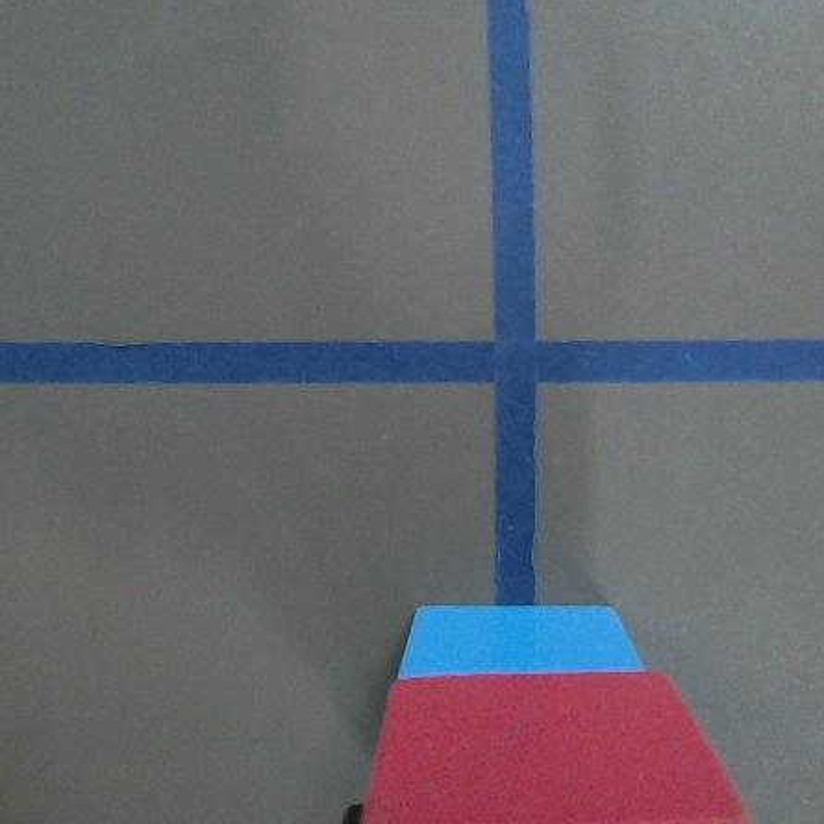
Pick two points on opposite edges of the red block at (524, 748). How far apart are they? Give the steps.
Actual size ≈ 5.1 cm
Edges: (380, 748), (710, 748)
Apparent size = 710 - 380 = 330 px
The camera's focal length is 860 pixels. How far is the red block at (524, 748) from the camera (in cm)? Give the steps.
Depth = focal length * actual size / apparent size = 860 * 5.1 / 330 = 13.3 cm
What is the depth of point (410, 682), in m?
0.153
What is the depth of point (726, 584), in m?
0.210
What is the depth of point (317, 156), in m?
0.208
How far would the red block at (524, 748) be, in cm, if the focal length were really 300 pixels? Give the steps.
Depth = focal length * actual size / apparent size = 300 * 5.1 / 330 = 4.6 cm
